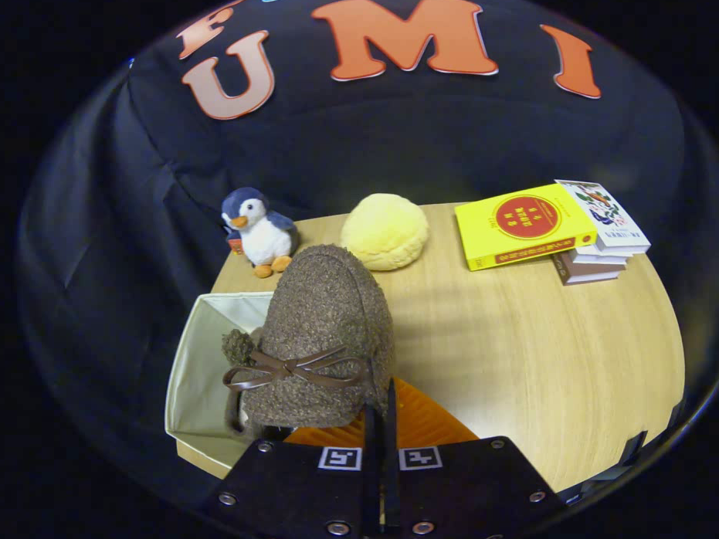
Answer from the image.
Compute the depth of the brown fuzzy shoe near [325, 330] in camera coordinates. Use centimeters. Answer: 13.2
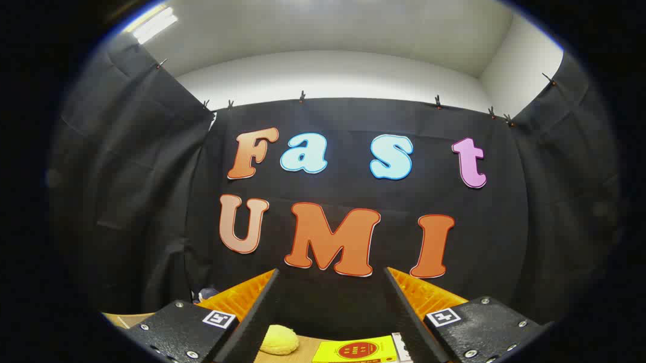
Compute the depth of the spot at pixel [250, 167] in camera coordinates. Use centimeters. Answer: 104.6
